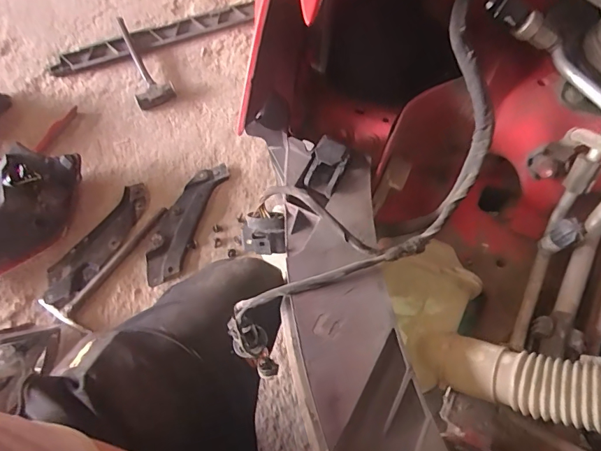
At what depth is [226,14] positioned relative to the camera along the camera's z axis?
4.242 feet

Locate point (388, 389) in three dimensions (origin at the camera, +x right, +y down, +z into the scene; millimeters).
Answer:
(61, 113, 290)

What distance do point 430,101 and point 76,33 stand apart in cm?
134.2

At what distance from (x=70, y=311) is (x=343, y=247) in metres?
0.782

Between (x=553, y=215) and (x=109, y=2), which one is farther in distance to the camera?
(x=109, y=2)

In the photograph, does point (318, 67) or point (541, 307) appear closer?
point (541, 307)

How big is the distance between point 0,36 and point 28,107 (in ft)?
1.161

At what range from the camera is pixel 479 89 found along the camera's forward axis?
327mm

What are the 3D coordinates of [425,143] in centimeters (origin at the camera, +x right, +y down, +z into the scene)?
(11.5, -7.5, 38.6)

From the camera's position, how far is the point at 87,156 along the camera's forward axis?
1.083 meters

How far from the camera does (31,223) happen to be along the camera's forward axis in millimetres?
890

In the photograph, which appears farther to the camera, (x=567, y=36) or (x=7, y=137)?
(x=7, y=137)

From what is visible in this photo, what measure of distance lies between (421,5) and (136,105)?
94.6 cm

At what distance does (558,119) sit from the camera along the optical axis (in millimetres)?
357

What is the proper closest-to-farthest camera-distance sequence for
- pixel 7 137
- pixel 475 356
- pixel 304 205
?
pixel 475 356 → pixel 304 205 → pixel 7 137

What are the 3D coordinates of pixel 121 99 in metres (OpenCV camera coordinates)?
(-0.501, -0.353, 1.161)

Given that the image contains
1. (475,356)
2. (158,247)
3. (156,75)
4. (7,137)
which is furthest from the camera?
(156,75)

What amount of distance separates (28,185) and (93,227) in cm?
16.5

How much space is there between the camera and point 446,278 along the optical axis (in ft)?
1.162

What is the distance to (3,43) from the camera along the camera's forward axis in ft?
4.173

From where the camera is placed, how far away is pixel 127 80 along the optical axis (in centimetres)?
121.6

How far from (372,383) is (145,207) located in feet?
2.770

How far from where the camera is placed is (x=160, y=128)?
1.114 m
